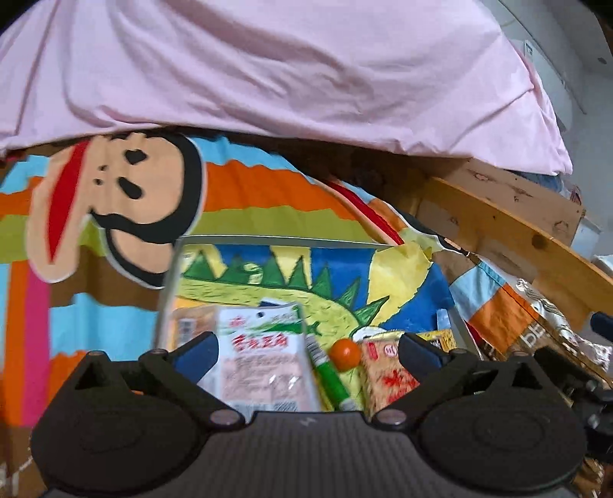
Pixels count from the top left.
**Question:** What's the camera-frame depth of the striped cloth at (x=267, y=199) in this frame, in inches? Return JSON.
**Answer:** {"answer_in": 16.0}

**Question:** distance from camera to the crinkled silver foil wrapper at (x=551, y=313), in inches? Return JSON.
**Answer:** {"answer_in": 11.0}

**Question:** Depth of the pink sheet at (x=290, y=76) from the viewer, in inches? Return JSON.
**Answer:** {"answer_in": 16.3}

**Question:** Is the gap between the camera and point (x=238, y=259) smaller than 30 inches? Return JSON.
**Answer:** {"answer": true}

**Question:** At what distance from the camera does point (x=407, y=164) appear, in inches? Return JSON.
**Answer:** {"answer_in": 24.4}

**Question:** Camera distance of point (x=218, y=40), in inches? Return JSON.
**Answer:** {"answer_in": 15.0}

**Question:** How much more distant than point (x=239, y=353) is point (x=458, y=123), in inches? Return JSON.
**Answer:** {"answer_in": 7.7}

